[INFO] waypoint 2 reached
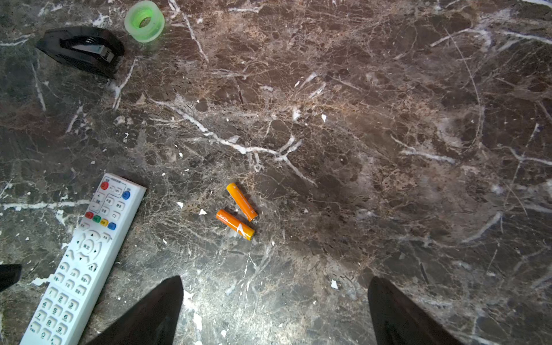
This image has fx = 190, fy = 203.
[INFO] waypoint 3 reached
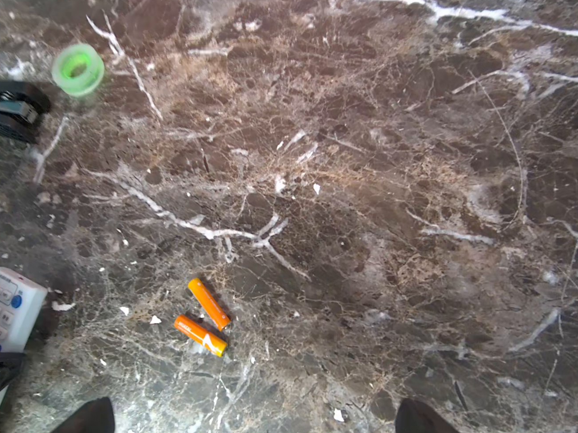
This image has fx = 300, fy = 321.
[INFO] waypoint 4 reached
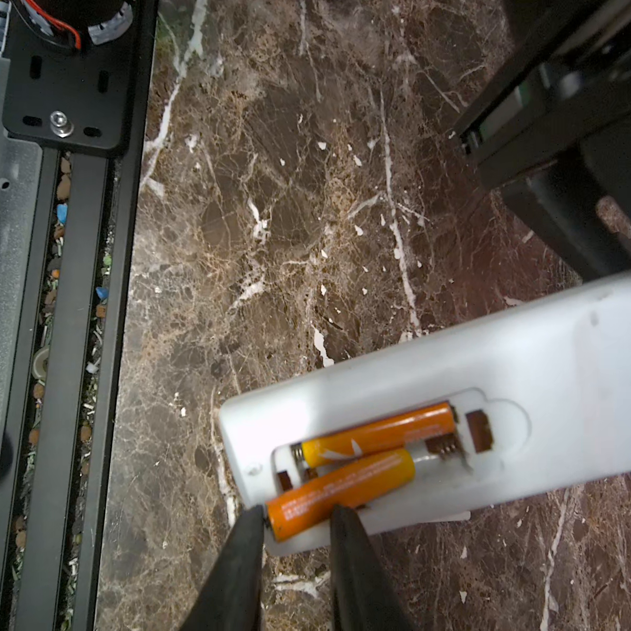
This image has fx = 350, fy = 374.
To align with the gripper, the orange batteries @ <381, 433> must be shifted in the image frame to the left.
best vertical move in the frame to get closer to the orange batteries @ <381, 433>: up
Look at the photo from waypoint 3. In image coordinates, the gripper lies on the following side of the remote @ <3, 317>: right.
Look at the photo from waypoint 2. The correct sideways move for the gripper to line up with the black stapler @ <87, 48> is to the left.
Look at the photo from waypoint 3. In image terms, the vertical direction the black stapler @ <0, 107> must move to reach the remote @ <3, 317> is down.
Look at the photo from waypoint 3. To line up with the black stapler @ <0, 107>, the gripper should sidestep left.
